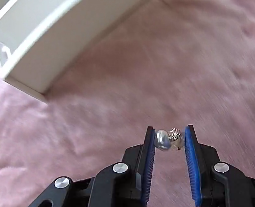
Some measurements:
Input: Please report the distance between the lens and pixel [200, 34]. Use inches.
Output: 9.6
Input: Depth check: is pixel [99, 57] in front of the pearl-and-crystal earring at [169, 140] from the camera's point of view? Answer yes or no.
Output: no
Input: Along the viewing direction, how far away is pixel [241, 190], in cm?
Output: 5.8
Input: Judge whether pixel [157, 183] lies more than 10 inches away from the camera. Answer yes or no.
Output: no
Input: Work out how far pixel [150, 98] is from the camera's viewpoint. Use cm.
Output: 24.1
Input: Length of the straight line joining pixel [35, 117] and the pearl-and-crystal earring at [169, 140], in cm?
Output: 26.0
